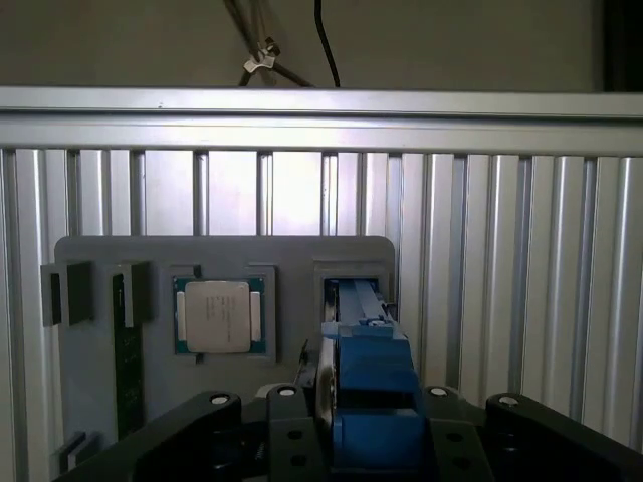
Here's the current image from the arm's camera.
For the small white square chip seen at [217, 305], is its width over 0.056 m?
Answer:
No.
